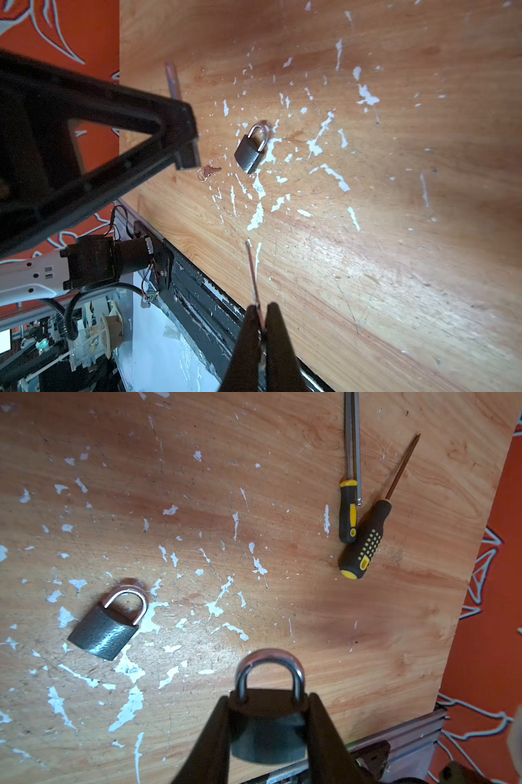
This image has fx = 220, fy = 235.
> Relative to the camera, is the point at (414, 47) nearer than the key at (210, 170)? (yes/no)
Yes
> How much distance lies between the point at (454, 107) and the key at (210, 170), point to point in centimetres? Number only.
26.4
> farther from camera: the point at (92, 238) or the point at (106, 183)?
point at (92, 238)
